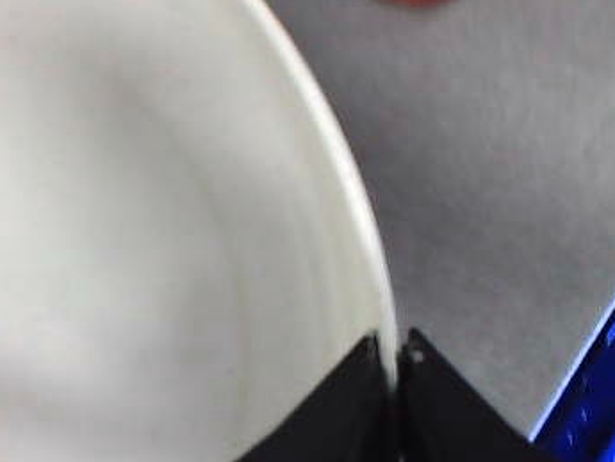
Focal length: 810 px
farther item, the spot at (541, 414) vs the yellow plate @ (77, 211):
The spot at (541, 414).
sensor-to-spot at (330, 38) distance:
38.7 cm.
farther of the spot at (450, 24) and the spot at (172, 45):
The spot at (450, 24).
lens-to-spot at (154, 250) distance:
18.0 cm.
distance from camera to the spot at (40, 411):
19.8 cm.
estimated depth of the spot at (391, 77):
37.6 cm.
